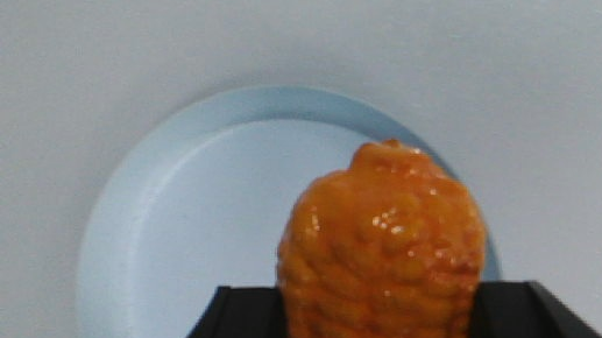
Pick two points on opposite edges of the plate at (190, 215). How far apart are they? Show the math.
Real size ≈ 15.9 cm
Edges: (78, 311), (366, 105)
Apparent size = √((366 - 78)² + (311 - 105)²) = 354 px
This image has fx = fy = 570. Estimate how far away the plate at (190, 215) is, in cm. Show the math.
Distance from the camera = focal length × real size / apparent size = 570 × 15.9 / 354 = 25.6 cm
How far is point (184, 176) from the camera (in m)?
0.263
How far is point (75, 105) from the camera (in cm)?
27.3
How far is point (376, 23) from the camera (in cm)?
25.7
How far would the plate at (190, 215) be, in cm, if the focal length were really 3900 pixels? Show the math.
Distance from the camera = focal length × real size / apparent size = 3900 × 15.9 / 354 = 175.2 cm
